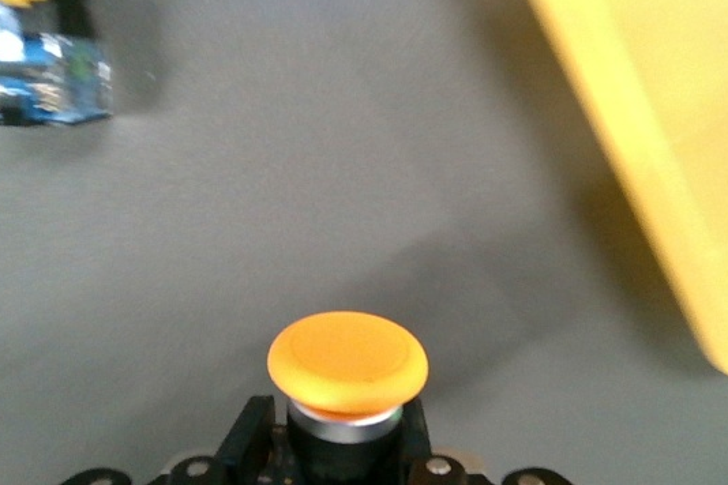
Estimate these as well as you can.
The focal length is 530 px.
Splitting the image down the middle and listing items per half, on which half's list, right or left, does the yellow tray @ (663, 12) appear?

Right.

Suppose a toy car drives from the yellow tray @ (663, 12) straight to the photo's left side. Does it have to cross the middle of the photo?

Yes.

